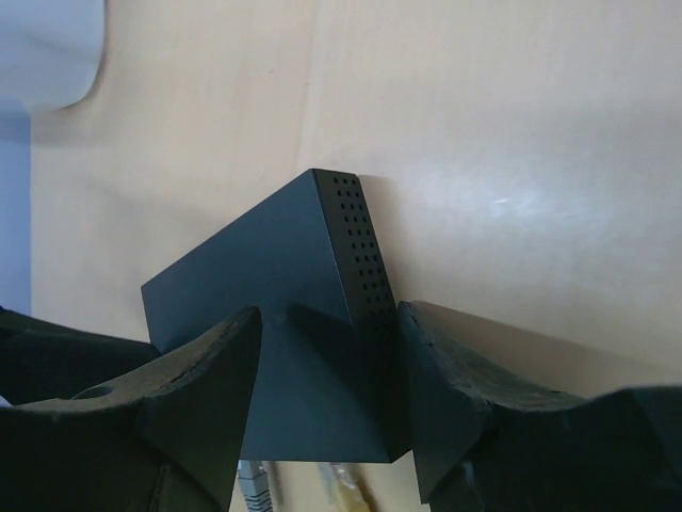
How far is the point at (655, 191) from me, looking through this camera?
The depth is 3.9in.
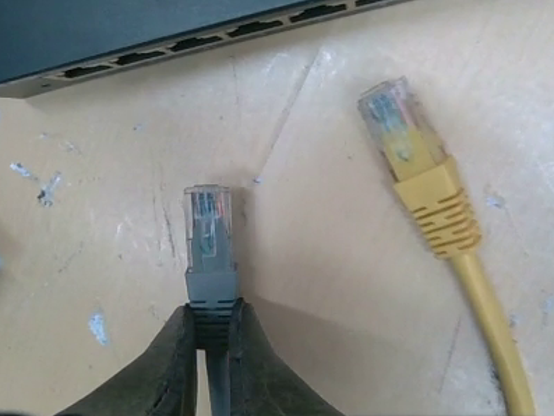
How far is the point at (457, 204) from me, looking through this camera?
The depth is 5.1in.
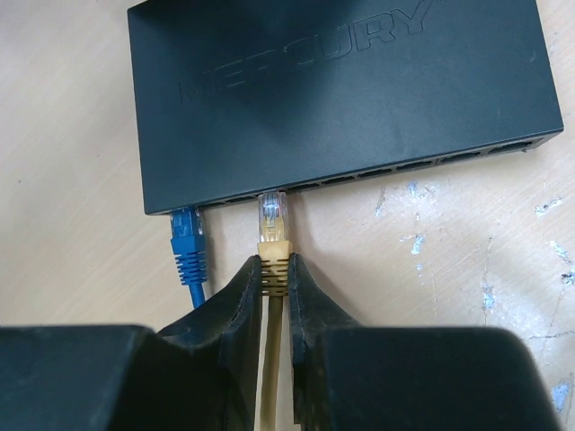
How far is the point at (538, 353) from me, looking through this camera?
The depth is 4.9in.
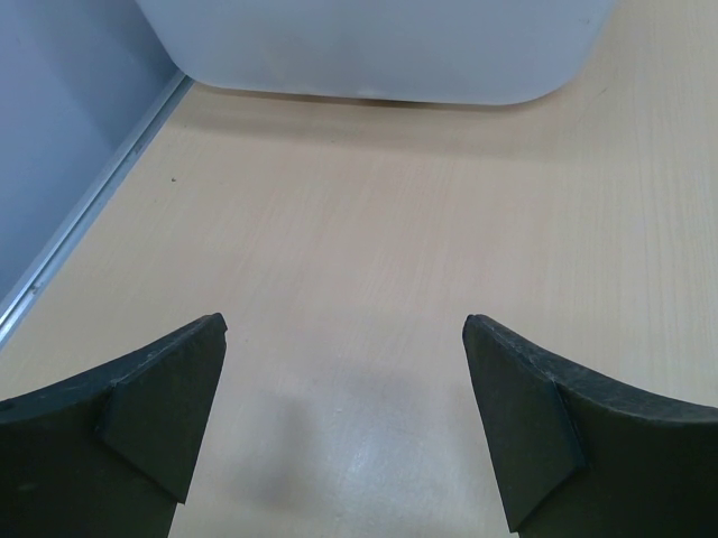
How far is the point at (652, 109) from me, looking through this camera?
The depth is 10.5in.
